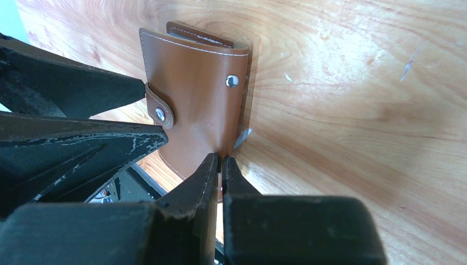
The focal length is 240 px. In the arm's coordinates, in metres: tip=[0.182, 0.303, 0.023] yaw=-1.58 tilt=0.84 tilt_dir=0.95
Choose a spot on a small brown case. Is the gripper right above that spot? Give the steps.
Small brown case: pixel (195, 61)
Going straight down, the gripper lands at: (233, 153)
Offset right in the picture ≈ -0.013 m
Offset up in the picture ≈ 0.060 m
Picture right, in the arm's axes = (cos(yaw), sin(yaw)) = (cos(-1.58), sin(-1.58)) = (-0.009, -1.000)
Picture up, in the arm's axes = (-sin(yaw), cos(yaw)) = (1.000, -0.009)
Move = offset right * picture right + offset up * picture up = -0.013 * (-0.009, -1.000) + 0.060 * (1.000, -0.009) = (0.060, 0.012) m
New position = tip + move = (0.182, 0.303) + (0.060, 0.012) = (0.242, 0.315) m
Length of the move = sqrt(0.060^2 + 0.012^2) = 0.061 m
Lined up (within 0.02 m)? 0.061 >= 0.02, so no
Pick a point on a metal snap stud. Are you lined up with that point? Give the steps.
Metal snap stud: pixel (232, 80)
Going straight down, the gripper lands at: (233, 153)
Offset right in the picture ≈ 0.011 m
Offset up in the picture ≈ 0.052 m
Picture right, in the arm's axes = (cos(yaw), sin(yaw)) = (cos(-1.58), sin(-1.58)) = (-0.009, -1.000)
Picture up, in the arm's axes = (-sin(yaw), cos(yaw)) = (1.000, -0.009)
Move = offset right * picture right + offset up * picture up = 0.011 * (-0.009, -1.000) + 0.052 * (1.000, -0.009) = (0.052, -0.011) m
New position = tip + move = (0.182, 0.303) + (0.052, -0.011) = (0.234, 0.292) m
Length of the move = sqrt(0.052^2 + (-0.011)^2) = 0.053 m
Lined up (within 0.02 m)? 0.053 >= 0.02, so no
